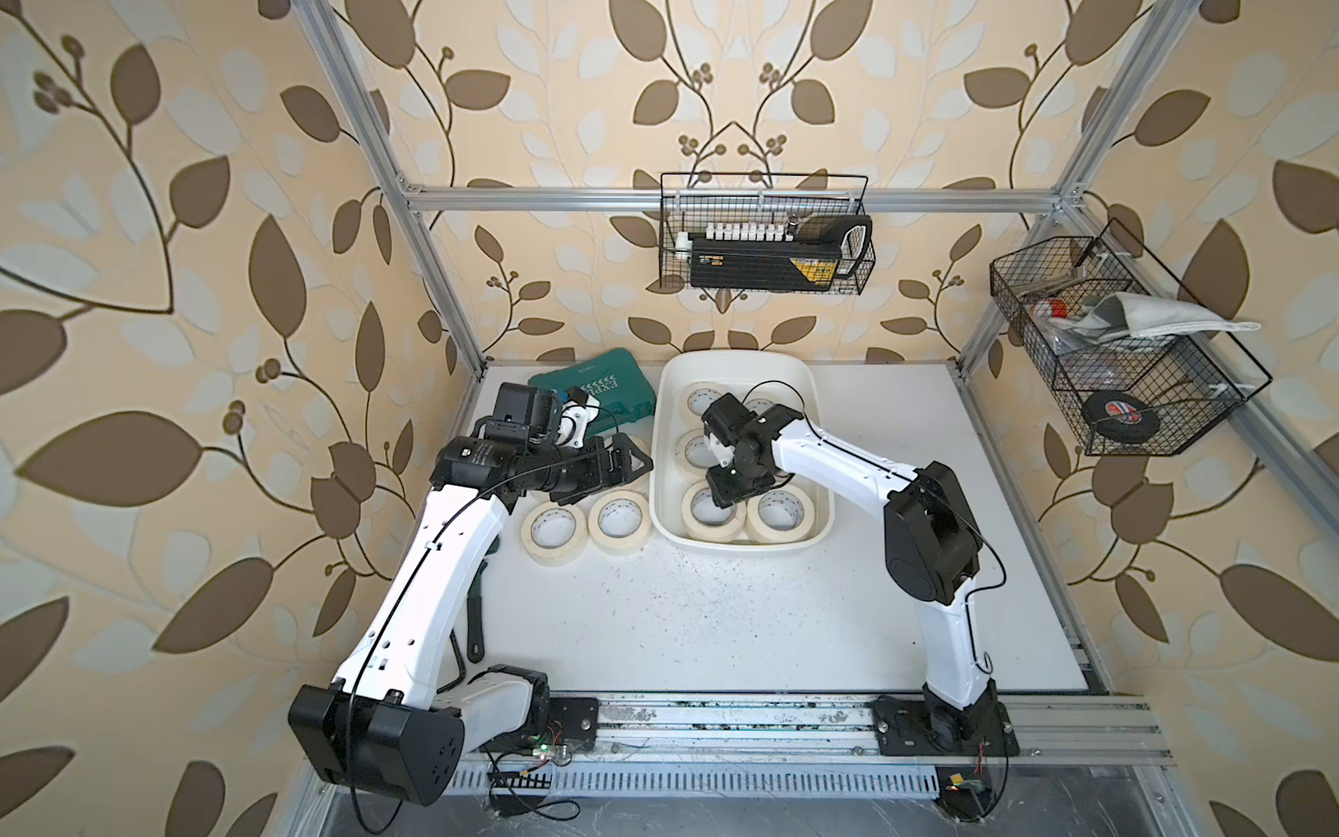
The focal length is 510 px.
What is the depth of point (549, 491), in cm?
60.9
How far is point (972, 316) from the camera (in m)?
1.165
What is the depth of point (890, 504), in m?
0.531
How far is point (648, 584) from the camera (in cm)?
89.9
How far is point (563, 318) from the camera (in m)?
1.167
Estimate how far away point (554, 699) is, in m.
0.770
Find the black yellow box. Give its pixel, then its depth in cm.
(825, 252), 84.9 cm
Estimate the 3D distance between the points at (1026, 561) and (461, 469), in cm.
96.0
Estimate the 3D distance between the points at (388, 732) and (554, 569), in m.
0.542
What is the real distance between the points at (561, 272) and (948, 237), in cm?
78.6
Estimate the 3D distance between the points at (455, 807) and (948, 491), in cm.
75.9
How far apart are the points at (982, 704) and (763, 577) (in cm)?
36.1
